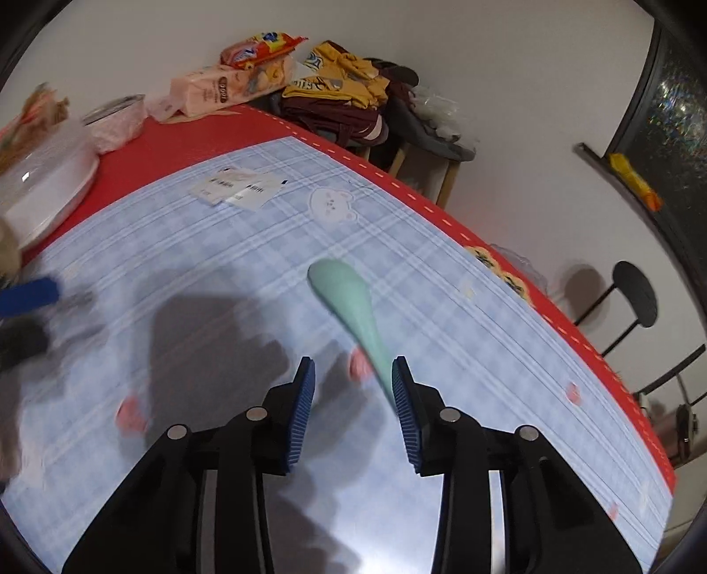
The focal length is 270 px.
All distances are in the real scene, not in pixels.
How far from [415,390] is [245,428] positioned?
62mm

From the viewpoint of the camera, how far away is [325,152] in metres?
0.349

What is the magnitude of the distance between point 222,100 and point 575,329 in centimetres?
70.8

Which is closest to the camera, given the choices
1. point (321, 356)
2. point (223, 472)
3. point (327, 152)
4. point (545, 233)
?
point (223, 472)

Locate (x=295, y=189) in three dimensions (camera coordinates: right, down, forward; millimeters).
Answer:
(-61, -114, 278)

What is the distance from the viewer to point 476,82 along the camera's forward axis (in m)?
0.656

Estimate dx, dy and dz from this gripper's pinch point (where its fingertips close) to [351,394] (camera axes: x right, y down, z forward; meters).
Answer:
(-0.001, 0.027, 0.034)

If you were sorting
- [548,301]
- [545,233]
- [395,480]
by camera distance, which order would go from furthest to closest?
1. [545,233]
2. [548,301]
3. [395,480]

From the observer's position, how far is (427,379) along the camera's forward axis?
0.180 meters

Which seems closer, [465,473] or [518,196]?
[465,473]

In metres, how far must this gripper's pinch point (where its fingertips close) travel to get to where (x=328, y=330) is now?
0.061

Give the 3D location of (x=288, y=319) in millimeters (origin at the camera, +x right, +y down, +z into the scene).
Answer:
(-44, 18, 185)

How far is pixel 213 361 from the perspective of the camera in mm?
153

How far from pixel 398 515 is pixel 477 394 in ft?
0.348

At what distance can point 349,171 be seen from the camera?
32.5cm

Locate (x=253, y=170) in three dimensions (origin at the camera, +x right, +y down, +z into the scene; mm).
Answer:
(-116, -147, 286)

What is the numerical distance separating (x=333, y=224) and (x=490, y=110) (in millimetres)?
868

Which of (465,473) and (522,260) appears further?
(522,260)

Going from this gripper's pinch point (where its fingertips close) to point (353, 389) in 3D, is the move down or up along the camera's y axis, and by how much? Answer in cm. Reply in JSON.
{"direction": "down", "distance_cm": 2.4}

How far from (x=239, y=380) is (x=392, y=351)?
105mm

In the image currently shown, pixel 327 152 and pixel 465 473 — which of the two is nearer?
pixel 465 473

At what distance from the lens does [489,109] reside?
68.8cm

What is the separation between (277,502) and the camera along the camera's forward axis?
11.3 cm

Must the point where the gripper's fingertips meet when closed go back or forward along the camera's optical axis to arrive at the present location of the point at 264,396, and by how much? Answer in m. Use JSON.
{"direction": "forward", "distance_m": 0.020}

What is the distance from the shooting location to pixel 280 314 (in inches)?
7.31

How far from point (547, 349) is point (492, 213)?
0.838m

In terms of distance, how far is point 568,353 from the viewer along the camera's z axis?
0.227 metres
